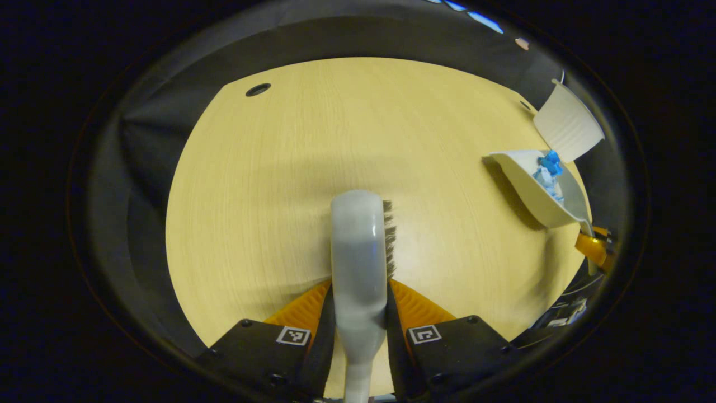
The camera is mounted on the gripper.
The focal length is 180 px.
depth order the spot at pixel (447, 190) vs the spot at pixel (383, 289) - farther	the spot at pixel (447, 190)
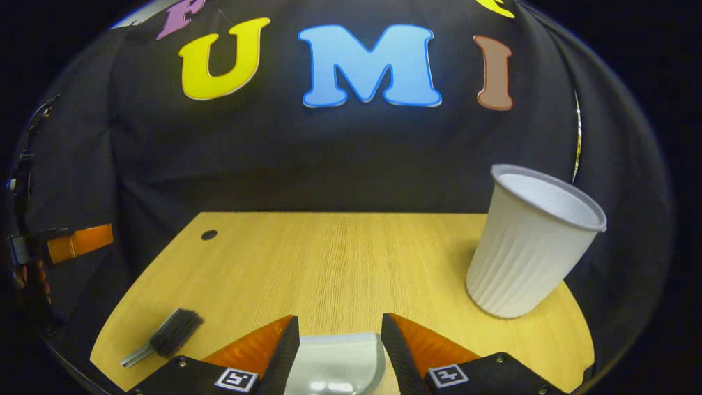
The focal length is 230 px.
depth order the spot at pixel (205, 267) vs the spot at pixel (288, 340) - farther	the spot at pixel (205, 267)
